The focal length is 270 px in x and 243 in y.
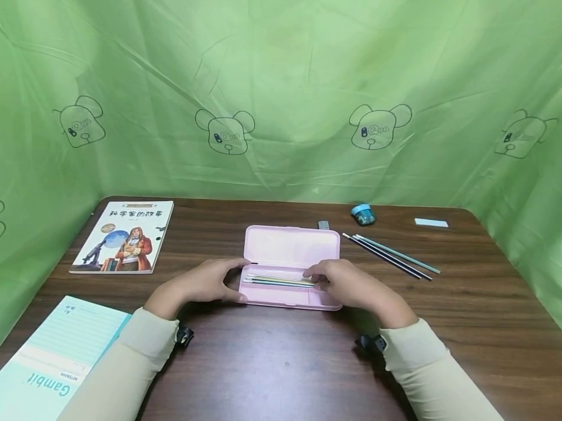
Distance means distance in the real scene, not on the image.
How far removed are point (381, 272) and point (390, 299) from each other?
0.190m

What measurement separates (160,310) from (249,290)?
18.2 cm

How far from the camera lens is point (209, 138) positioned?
57.7 cm

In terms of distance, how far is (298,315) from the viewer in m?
0.520

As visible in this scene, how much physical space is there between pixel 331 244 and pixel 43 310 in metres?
0.583

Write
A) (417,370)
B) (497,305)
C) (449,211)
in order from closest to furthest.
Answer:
1. (417,370)
2. (497,305)
3. (449,211)

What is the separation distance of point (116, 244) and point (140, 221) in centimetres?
8.4

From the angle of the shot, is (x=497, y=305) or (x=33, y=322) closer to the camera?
(x=33, y=322)

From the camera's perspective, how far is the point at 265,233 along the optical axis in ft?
1.920

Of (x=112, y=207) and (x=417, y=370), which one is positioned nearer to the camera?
(x=417, y=370)

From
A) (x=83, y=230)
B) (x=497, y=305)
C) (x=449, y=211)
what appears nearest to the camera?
(x=497, y=305)

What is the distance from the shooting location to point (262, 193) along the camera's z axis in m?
0.723

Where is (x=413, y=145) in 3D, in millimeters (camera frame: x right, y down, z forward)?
(286, -156, 623)

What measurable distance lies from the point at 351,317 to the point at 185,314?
0.316m

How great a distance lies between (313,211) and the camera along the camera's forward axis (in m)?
0.738

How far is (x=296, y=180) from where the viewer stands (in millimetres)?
687

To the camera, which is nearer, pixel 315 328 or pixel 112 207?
pixel 315 328

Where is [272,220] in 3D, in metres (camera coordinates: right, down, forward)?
(-0.022, 0.028, 0.702)

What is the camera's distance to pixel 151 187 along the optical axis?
2.229 ft

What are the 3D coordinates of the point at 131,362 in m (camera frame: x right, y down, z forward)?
(-0.206, 0.234, 0.363)

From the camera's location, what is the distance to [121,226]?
2.065 feet

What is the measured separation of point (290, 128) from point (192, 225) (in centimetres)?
34.2

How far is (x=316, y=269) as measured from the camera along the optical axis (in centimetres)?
51.8
